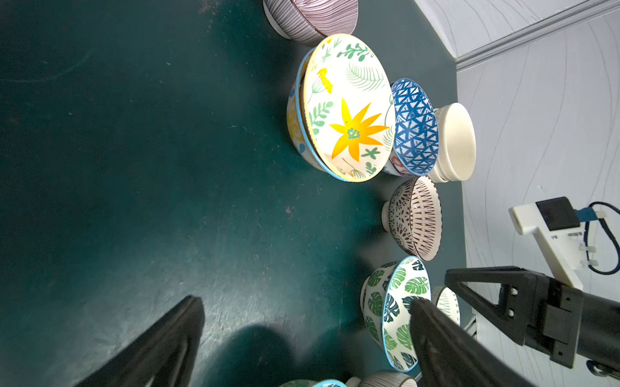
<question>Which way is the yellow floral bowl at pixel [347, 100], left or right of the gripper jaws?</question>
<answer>right</answer>
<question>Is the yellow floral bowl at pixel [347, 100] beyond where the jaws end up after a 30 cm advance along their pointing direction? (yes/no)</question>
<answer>no</answer>
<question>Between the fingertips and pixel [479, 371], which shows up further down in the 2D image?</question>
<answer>pixel [479, 371]</answer>
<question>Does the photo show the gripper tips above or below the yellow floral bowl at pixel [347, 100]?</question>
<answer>below</answer>
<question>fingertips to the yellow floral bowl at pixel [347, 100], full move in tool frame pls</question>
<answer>right 4.3 cm, up 6.2 cm, forward 18.5 cm</answer>
